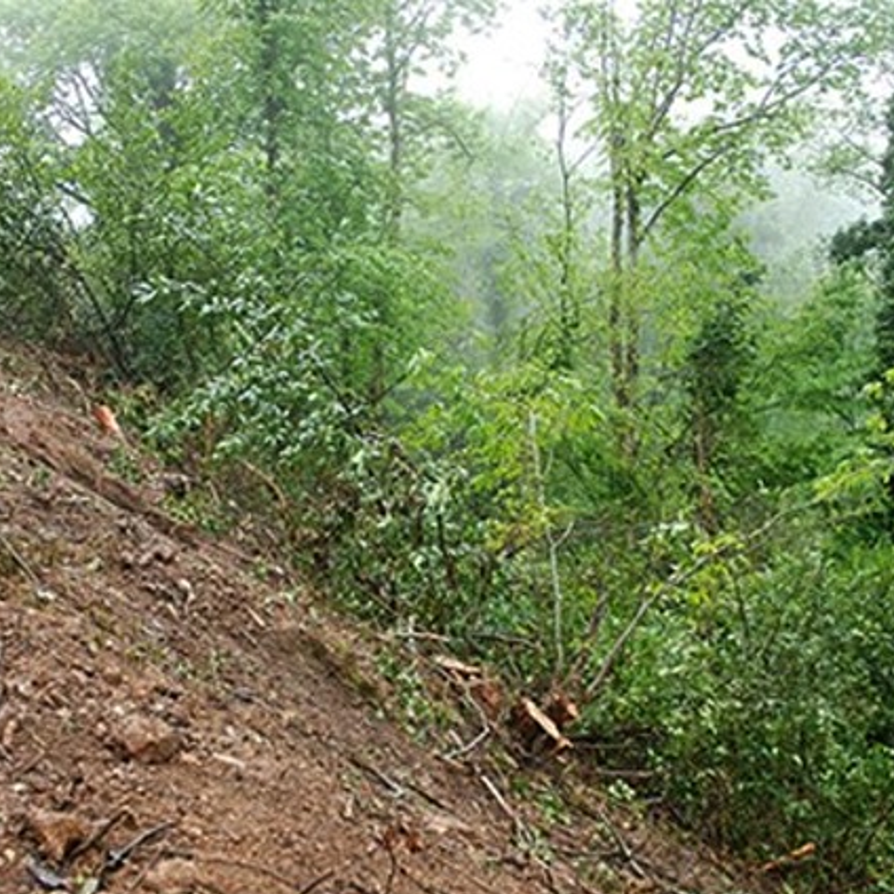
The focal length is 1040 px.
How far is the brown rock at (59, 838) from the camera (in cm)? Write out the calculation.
Opposite edges: (24, 829), (94, 829)
Physical span ≈ 20.2 cm
Span in the image = 94 − 24 = 70 px
Distance = focal length × physical span / span in the image = 1040 × 20.2 / 70 = 300.1 cm
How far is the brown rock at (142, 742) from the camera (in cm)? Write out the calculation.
Opposite edges: (110, 729), (181, 748)
Physical span ≈ 25.7 cm
Span in the image = √((181 − 110)² + (748 − 729)²) = 73 px
Distance = focal length × physical span / span in the image = 1040 × 25.7 / 73 = 366.1 cm
